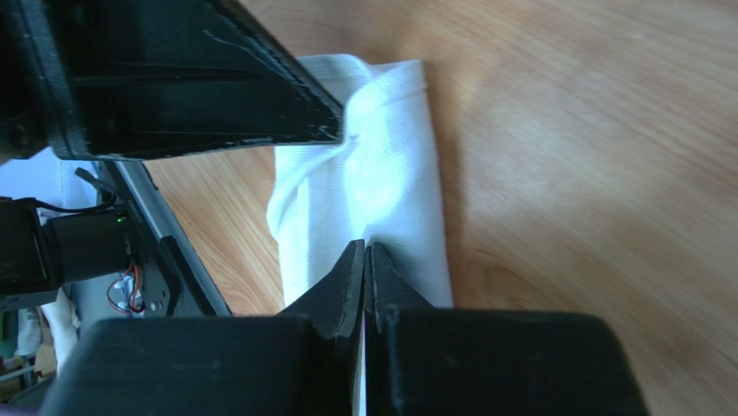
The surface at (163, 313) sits 33.8 cm from the camera.
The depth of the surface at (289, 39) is 18.0 cm.
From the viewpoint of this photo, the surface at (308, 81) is 12.5 cm away.
